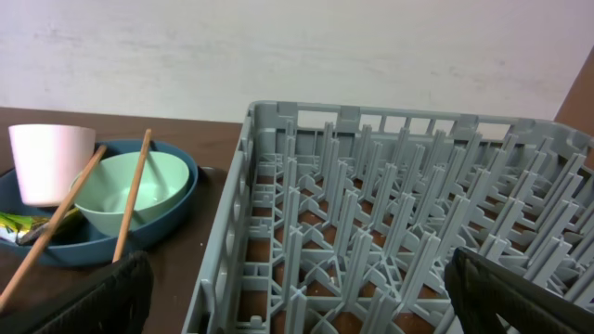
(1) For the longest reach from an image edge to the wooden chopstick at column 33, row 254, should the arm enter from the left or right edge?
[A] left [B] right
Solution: [B]
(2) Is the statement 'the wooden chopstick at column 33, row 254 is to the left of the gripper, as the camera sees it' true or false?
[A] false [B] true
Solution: [B]
